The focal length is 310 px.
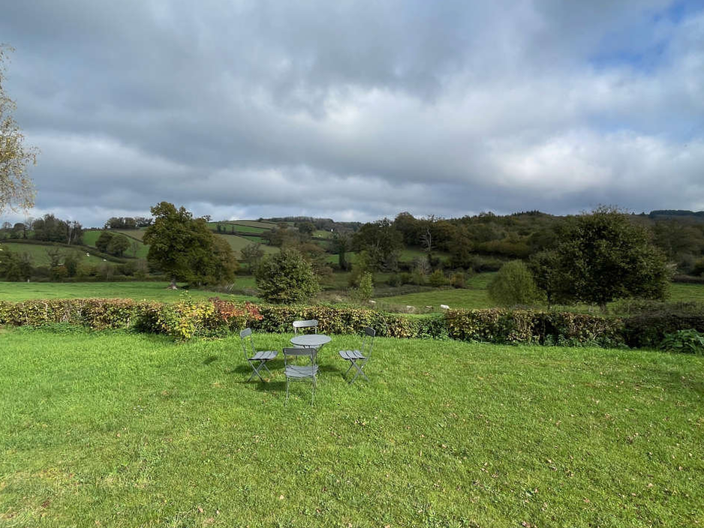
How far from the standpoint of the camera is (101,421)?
19.0 feet

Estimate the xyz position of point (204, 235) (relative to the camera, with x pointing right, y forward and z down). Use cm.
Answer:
(-1738, 3763, -349)

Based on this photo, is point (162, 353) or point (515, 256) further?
point (515, 256)

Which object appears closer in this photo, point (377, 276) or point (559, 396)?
point (559, 396)

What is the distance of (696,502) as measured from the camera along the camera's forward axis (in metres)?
3.69

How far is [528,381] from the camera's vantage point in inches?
290

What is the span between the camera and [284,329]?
12.0 m

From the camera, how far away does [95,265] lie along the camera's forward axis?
169 feet

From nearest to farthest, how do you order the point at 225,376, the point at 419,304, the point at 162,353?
the point at 225,376
the point at 162,353
the point at 419,304

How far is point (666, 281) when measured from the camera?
1487cm

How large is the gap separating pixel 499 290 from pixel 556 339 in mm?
16376

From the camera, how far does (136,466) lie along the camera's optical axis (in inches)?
176

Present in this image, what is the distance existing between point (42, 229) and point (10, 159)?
232 ft

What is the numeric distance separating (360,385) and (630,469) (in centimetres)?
473

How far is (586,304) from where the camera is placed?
61.5ft

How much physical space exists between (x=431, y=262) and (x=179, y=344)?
55714 mm

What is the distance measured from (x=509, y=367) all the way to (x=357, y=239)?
5721cm

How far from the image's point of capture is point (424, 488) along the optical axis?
13.2 ft

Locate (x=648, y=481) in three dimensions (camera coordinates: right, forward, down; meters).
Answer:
(3.89, 4.05, 2.83)

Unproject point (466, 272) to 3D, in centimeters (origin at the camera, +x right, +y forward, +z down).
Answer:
(2062, 5504, 149)

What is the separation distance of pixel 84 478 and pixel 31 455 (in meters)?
1.27

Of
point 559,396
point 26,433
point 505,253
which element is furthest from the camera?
point 505,253

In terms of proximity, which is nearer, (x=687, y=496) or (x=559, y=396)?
(x=687, y=496)
